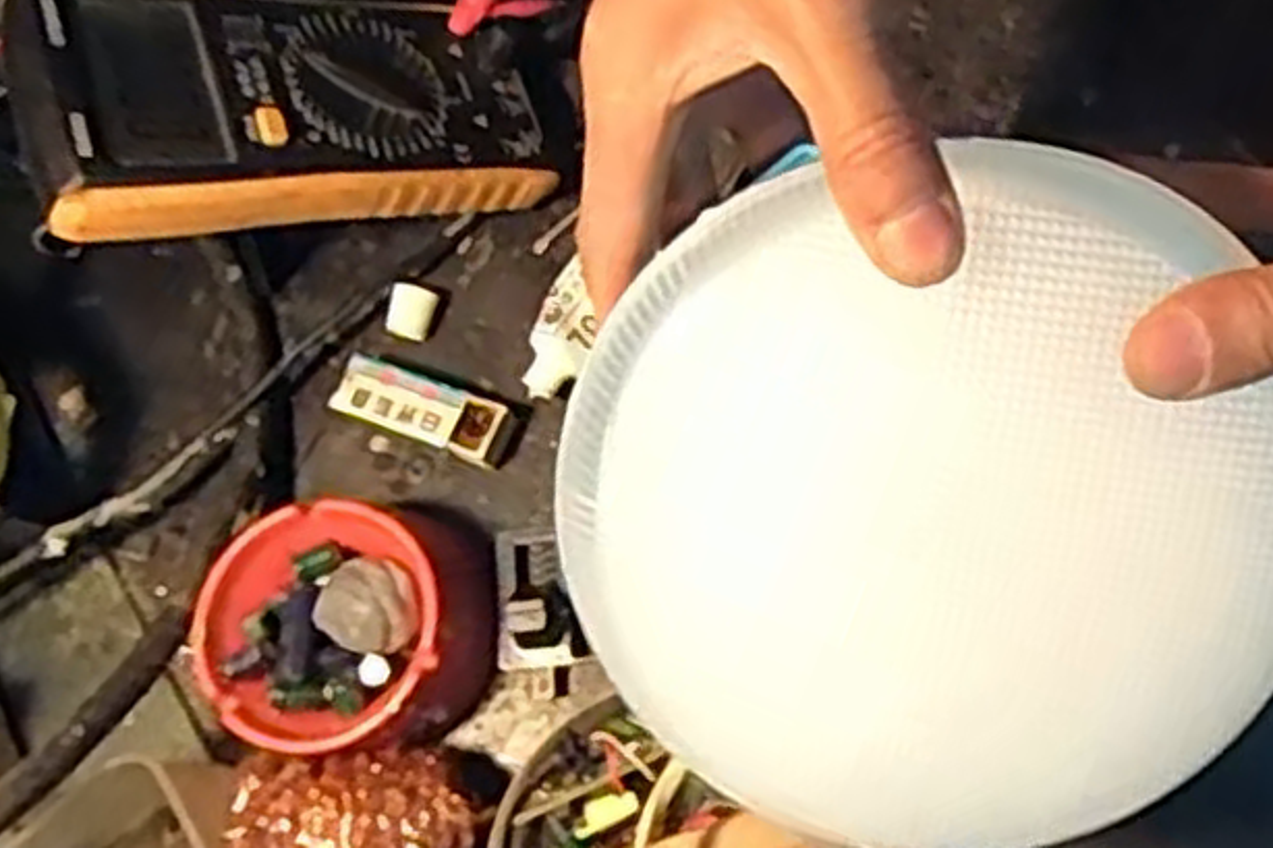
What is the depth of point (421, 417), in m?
0.475
